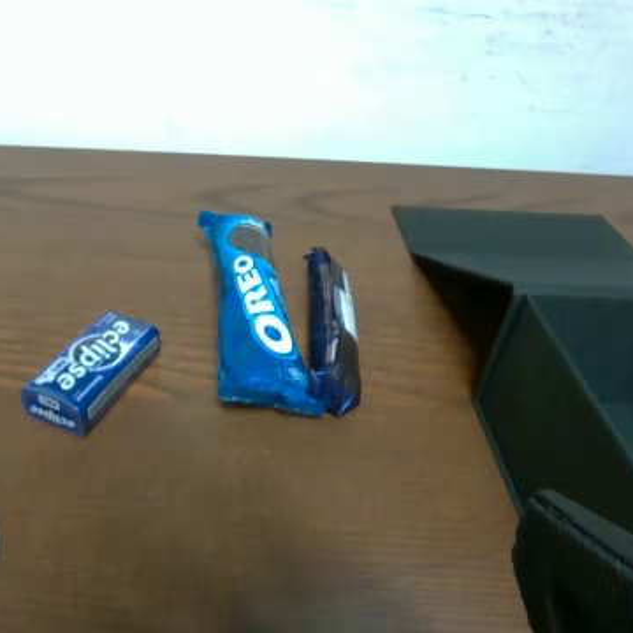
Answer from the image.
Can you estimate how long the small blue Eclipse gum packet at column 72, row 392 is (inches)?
approximately 3.1 inches
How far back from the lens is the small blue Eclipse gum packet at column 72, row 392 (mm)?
approximately 292 millimetres
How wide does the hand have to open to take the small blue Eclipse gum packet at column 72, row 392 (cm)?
approximately 4.0 centimetres
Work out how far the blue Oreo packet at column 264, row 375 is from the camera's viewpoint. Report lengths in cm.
approximately 30.1 centimetres
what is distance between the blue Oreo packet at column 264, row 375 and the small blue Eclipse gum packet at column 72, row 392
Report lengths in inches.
approximately 3.9 inches
